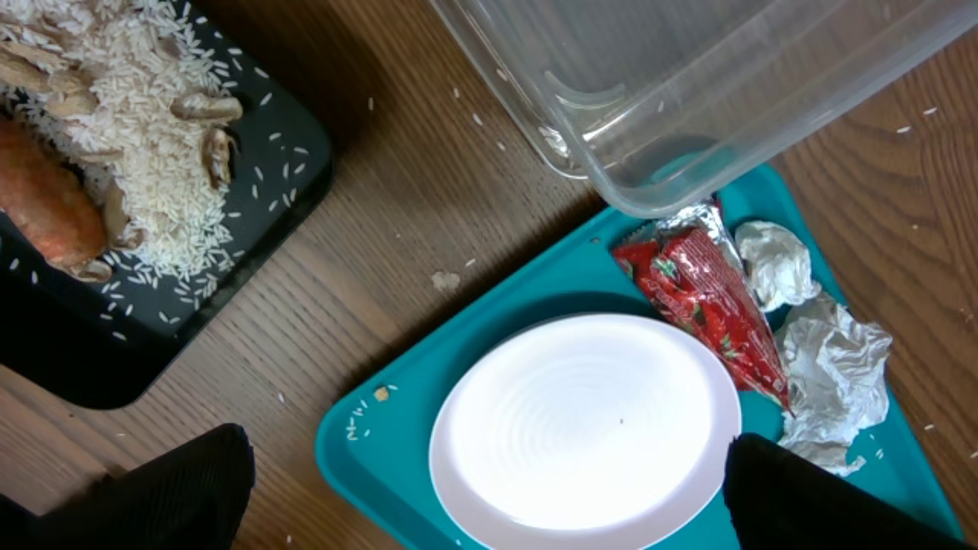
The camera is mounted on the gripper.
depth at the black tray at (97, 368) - 10.0 in
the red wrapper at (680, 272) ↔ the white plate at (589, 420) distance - 4.4 in
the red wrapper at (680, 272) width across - 1.4 in
